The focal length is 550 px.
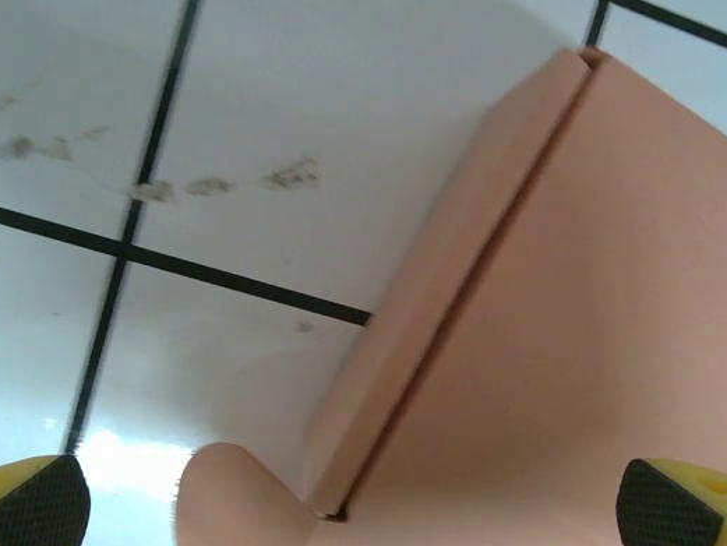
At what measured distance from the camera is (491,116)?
0.142 metres

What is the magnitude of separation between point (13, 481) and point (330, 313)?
0.264 feet

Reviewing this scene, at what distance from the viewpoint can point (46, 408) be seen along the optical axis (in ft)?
0.440

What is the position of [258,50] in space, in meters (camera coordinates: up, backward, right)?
(0.055, -0.135, -0.026)

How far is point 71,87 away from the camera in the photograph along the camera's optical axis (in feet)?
0.425

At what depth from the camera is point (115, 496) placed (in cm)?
13.8

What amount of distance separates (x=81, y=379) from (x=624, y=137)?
0.440 ft

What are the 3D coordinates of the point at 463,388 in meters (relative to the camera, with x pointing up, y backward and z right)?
(-0.022, -0.104, 0.019)

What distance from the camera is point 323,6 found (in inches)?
5.39

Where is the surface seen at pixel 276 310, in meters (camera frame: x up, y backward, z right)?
(-0.010, -0.141, -0.022)

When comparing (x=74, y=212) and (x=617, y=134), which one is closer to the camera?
(x=617, y=134)

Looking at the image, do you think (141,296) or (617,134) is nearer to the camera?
(617,134)

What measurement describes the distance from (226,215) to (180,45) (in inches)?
1.67

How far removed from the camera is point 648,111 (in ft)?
0.349

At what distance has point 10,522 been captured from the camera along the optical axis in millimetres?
73

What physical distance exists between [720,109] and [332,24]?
4.29 inches

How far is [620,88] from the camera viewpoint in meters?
0.105

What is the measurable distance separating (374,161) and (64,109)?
0.076m

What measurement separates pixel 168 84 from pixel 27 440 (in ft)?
0.313

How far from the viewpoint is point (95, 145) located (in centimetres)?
13.1
